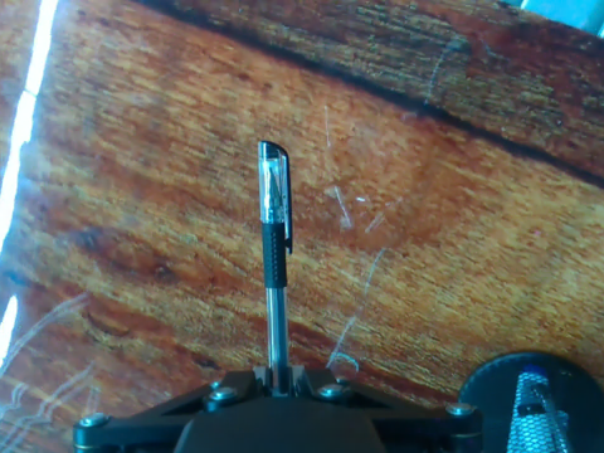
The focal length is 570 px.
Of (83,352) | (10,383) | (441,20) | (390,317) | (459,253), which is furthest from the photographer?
(10,383)

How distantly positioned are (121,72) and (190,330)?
0.568ft

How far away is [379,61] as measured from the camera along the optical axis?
0.992 ft

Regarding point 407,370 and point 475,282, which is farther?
point 407,370

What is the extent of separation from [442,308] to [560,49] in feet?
0.50

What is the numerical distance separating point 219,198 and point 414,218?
11.8 centimetres

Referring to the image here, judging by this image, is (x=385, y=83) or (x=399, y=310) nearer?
(x=385, y=83)

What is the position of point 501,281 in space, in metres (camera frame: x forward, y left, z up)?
(0.325, -0.113, -0.031)

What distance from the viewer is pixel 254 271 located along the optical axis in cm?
36.0

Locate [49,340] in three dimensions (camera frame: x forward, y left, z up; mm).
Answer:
(419, 187, -84)

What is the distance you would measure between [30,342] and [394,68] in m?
0.33

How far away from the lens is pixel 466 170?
1.017 feet

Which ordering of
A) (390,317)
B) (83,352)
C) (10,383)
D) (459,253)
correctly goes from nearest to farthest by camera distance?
(459,253) → (390,317) → (83,352) → (10,383)

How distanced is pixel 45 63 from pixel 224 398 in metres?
0.29

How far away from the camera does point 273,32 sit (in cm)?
30.9

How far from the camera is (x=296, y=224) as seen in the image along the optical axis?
34.3cm

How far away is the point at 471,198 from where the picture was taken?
0.31 m

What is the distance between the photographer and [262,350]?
37.8 cm

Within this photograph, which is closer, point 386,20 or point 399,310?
point 386,20

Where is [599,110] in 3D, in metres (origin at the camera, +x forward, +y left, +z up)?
(0.285, -0.147, 0.057)

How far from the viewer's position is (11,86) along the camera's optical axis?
356 millimetres

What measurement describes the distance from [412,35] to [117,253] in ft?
0.76

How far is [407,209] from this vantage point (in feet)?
1.06
